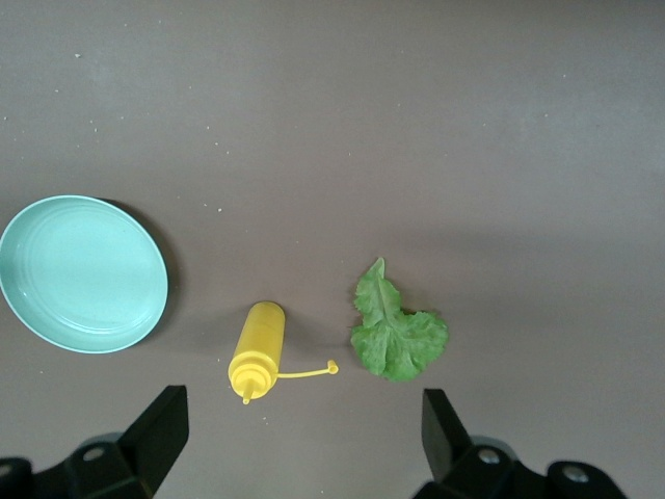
Give the horizontal offset in the image from the fingertips to the green lettuce leaf. Use cm. Number only. Count right as positive.
9.3
Lateral offset, tool tip to the yellow squeeze bottle in cm? Number only. Count right as positive.
-6.2
Distance from the jaw tips to the green lettuce leaf along the approach axis in cm? Number only.
34.7
Going 50 cm along the direction the fingers point: short of the yellow squeeze bottle still?
no
